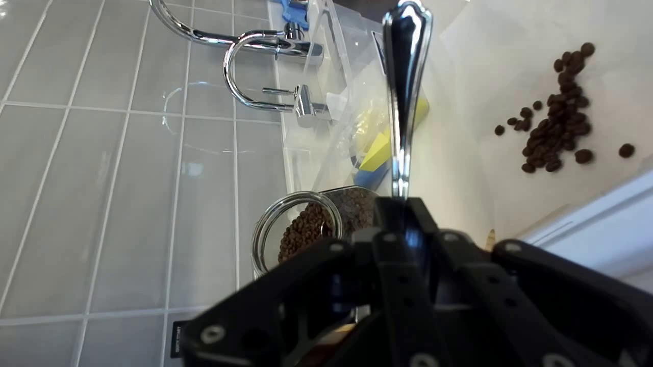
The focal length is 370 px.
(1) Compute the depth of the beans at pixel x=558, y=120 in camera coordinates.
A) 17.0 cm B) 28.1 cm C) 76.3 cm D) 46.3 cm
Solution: B
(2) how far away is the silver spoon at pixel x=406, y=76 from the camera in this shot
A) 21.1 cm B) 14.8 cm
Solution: B
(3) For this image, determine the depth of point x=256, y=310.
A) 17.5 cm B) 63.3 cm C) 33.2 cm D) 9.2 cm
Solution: D
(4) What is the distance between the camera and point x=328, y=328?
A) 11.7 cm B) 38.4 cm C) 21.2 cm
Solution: A
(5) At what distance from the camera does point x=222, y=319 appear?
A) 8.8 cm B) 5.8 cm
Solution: A
